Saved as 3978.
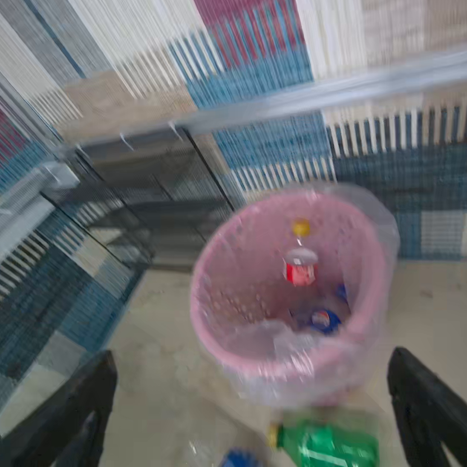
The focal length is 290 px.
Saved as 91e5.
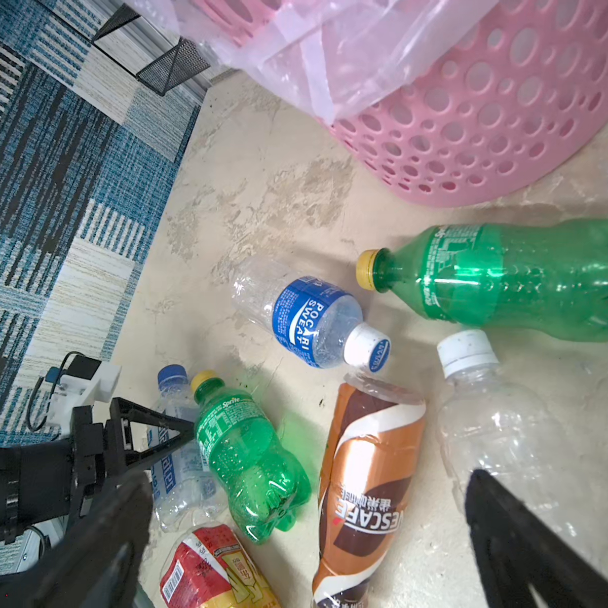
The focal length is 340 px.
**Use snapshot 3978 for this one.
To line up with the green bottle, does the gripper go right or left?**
right

